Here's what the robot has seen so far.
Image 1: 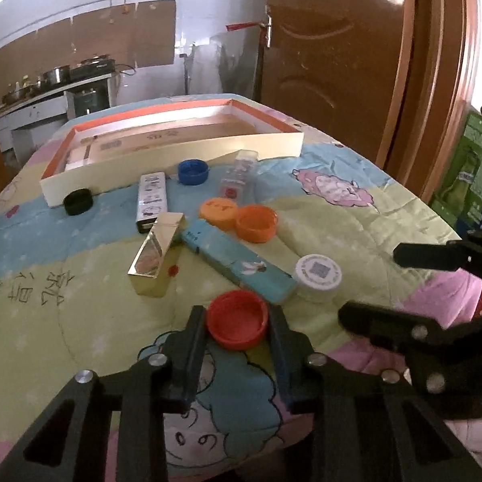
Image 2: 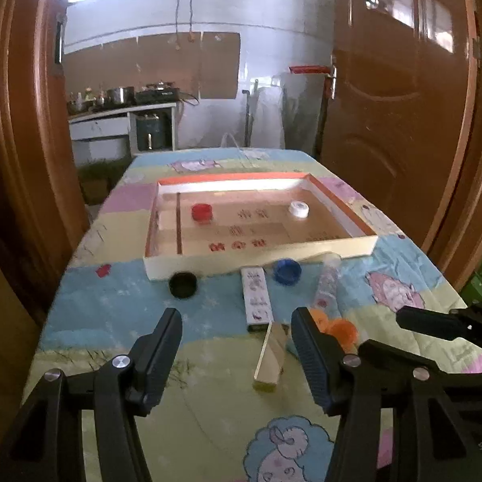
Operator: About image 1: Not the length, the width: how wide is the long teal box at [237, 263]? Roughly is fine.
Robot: 1 inch
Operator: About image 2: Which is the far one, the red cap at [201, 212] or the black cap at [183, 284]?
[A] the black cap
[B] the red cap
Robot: B
